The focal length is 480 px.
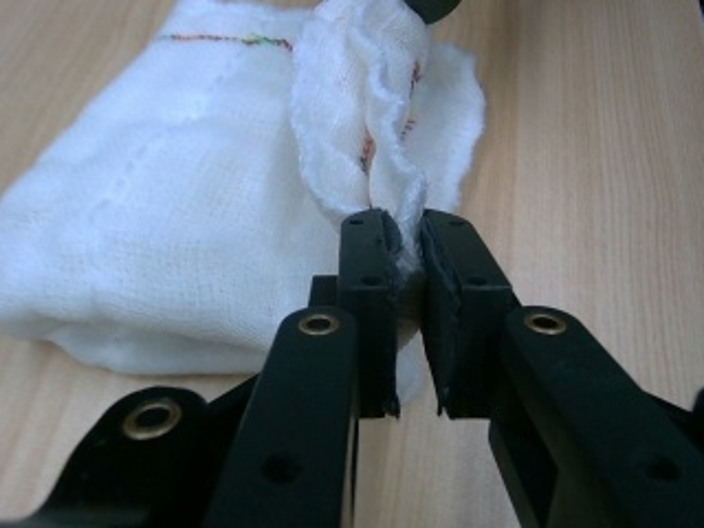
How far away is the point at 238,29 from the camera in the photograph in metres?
0.174

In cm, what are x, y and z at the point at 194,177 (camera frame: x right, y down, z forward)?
(-4.1, -2.2, 12.5)

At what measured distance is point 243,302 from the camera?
0.371ft

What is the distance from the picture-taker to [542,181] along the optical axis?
172mm

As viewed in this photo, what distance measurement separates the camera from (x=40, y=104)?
198mm

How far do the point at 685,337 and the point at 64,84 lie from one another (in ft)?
0.824

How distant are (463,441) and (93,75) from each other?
0.670 feet

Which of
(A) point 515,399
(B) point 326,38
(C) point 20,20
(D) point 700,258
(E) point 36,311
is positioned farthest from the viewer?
(C) point 20,20

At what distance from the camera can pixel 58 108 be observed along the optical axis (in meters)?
0.197

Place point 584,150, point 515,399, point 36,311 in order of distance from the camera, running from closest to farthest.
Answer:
point 515,399, point 36,311, point 584,150

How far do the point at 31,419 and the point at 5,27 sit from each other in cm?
18.4

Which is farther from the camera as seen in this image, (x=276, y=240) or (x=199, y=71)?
(x=199, y=71)

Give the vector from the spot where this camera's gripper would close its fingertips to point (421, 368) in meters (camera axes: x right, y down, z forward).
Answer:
(0.006, 0.028, 0.026)

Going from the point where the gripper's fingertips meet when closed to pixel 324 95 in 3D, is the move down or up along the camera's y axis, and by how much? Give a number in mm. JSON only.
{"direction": "up", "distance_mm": 39}

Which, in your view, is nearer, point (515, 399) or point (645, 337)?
point (515, 399)

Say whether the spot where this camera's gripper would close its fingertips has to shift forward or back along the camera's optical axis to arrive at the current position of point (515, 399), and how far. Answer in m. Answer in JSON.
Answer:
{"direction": "back", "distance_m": 0.037}

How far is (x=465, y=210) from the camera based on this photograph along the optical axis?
0.168 meters

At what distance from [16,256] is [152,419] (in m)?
0.100

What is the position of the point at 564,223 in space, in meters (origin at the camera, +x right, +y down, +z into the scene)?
(0.074, -0.014, 0.164)

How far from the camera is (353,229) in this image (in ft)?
0.298

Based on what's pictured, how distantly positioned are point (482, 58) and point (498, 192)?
0.070 m

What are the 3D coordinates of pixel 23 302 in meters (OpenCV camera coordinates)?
(-0.089, 0.010, 0.132)

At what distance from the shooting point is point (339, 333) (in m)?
0.071

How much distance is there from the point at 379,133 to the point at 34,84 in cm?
18.1

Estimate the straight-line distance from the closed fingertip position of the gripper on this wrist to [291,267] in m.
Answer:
0.028

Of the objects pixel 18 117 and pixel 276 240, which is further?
pixel 18 117

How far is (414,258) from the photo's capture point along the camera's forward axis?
0.096 metres
